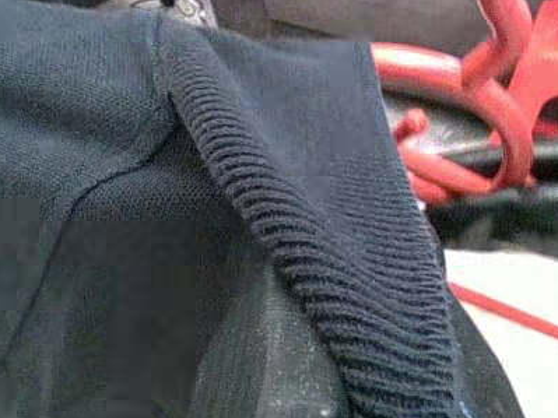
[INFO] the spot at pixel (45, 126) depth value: 12 cm.
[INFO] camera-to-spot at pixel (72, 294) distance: 12 cm.
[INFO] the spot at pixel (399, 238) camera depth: 7 cm.
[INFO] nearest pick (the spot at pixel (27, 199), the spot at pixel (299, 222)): The spot at pixel (299, 222).
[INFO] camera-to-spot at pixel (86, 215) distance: 11 cm.
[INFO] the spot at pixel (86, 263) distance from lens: 11 cm.
